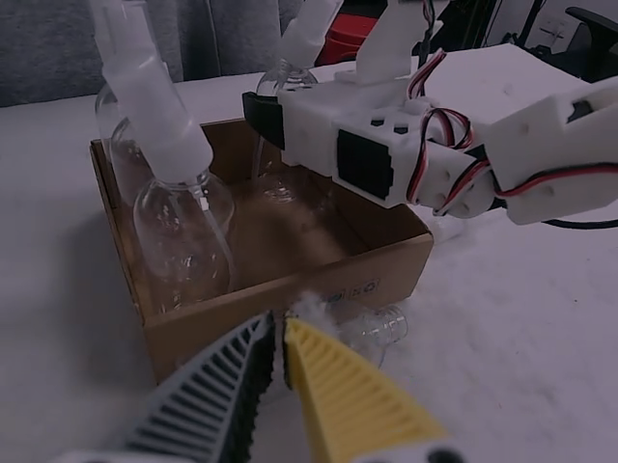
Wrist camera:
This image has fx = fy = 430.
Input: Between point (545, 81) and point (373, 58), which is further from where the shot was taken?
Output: point (545, 81)
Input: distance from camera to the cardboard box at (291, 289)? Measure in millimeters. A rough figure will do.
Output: 212 millimetres
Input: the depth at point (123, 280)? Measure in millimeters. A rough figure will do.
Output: 258 millimetres
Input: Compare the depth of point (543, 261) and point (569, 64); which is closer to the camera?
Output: point (543, 261)
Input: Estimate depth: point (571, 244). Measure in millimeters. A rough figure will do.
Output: 313 millimetres
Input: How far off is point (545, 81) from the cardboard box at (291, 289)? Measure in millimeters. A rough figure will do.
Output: 463 millimetres
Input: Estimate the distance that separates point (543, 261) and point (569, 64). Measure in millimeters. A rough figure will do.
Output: 1221 millimetres
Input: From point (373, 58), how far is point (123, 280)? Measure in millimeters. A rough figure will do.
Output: 186 millimetres
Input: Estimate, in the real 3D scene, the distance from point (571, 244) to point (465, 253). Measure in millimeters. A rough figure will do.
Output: 82 millimetres
